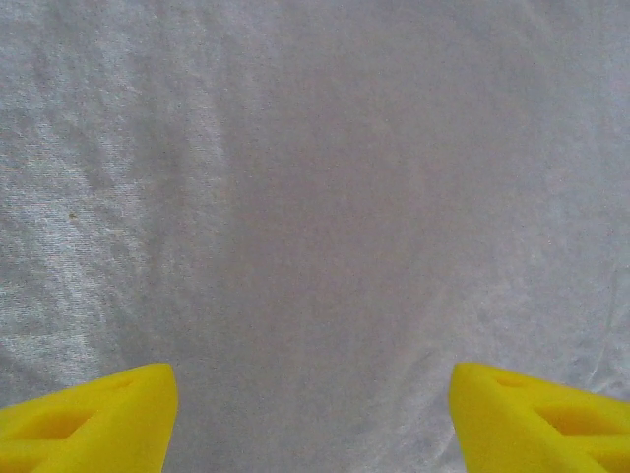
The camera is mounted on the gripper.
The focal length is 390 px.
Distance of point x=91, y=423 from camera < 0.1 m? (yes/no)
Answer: yes
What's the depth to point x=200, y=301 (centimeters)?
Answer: approximately 14.9 cm
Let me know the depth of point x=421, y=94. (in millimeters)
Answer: approximately 188 mm
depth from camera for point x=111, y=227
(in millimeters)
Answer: approximately 136 mm
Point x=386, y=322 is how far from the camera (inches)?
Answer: approximately 7.2 in
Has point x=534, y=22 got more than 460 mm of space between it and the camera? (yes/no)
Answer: no
